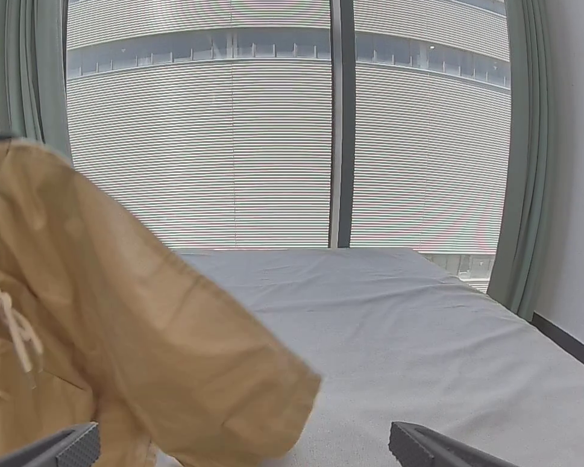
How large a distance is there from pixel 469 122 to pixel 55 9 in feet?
6.921

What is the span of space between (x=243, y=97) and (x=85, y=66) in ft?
2.671

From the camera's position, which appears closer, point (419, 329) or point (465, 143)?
point (419, 329)

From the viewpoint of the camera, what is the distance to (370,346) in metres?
0.644

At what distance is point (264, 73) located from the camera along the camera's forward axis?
4.727 ft

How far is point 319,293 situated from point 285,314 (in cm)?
17.6

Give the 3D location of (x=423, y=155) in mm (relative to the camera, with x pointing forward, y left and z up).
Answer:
(1506, -653, 387)

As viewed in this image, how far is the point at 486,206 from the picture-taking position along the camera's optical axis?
157.8cm

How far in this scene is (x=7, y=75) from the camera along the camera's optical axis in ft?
3.427

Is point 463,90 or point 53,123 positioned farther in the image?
point 463,90

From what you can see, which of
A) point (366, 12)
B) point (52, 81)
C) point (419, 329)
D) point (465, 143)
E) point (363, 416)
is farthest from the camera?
point (465, 143)

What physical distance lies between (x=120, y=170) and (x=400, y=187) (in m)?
1.368

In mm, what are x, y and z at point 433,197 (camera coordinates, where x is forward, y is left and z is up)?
(1548, -715, 187)

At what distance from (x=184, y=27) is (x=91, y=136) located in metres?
0.701

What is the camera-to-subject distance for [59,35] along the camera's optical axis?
3.696ft

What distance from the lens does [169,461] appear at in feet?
1.061

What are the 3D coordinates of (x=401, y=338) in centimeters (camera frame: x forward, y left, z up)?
(68.5, -25.6, -23.4)

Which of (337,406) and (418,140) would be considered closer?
(337,406)

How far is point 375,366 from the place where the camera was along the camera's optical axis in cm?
57.4

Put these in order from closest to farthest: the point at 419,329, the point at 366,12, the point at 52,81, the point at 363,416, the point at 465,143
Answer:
the point at 363,416 → the point at 419,329 → the point at 52,81 → the point at 366,12 → the point at 465,143

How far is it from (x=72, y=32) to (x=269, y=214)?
1.407 metres

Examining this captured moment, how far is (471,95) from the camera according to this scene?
1476 millimetres

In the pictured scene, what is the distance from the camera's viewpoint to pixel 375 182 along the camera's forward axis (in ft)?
4.937
